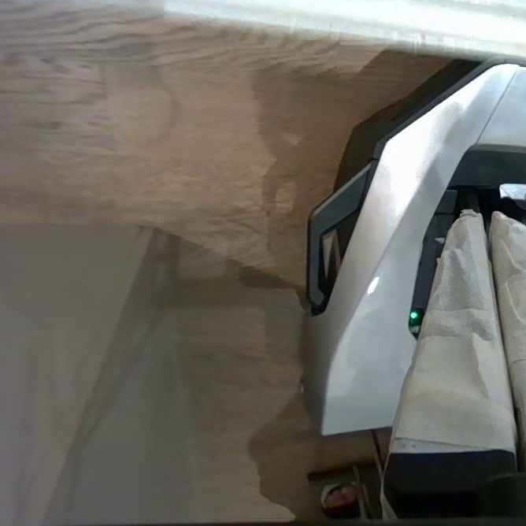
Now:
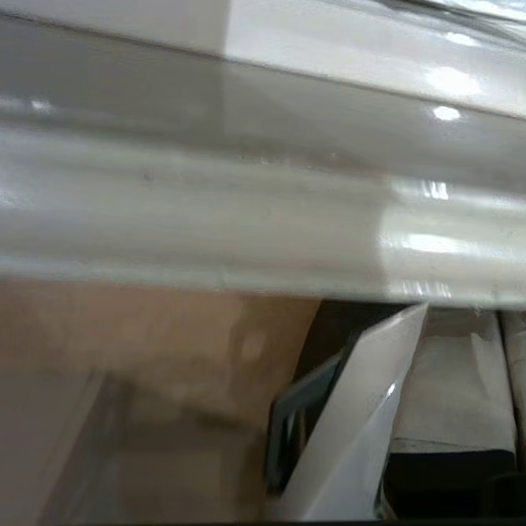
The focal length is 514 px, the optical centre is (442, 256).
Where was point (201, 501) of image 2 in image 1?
[251, 355]
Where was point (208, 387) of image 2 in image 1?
[247, 241]
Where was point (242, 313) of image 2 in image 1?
[270, 160]
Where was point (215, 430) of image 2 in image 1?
[257, 285]
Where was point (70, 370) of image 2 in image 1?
[121, 223]
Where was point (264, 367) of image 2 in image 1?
[297, 220]
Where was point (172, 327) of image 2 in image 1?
[209, 180]
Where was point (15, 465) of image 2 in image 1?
[88, 287]
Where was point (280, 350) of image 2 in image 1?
[311, 203]
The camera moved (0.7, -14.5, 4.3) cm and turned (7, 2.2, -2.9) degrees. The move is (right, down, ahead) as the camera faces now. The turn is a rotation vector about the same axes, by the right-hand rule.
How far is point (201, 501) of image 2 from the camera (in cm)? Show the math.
In image 1: (251, 355)
Lens distortion: small
With the camera's turn undone = (251, 355) rotated by (-7, -2.2, 2.9) degrees = (215, 413)
Parallax in y = 413 - 501 = -88 px
Pixels from centre = 413 - 256 = 157 px
Depth = (focal length * move down - pixels from centre * move ahead) / parallax = (514 * (-14.5) - 157 * 4.3) / (-88) = (-7453 - 675.1) / (-88) = -8128.1 / (-88) = 92.4 cm
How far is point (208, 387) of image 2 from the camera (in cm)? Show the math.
In image 1: (247, 241)
Lens distortion: small
With the camera's turn undone = (247, 241) rotated by (-7, -2.2, 2.9) degrees = (223, 294)
Parallax in y = 294 - 387 = -93 px
Pixels from centre = 294 - 256 = 38 px
Depth = (focal length * move down - pixels from centre * move ahead) / parallax = (514 * (-14.5) - 38 * 4.3) / (-93) = (-7453 - 163.4) / (-93) = -7616.4 / (-93) = 81.9 cm
